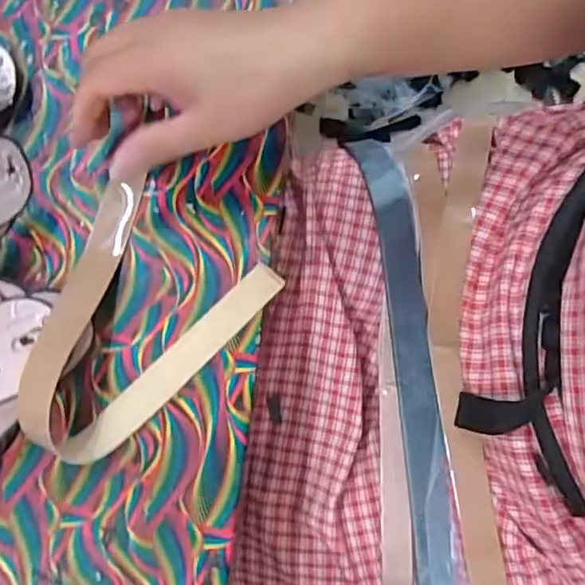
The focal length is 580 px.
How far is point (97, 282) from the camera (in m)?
0.327
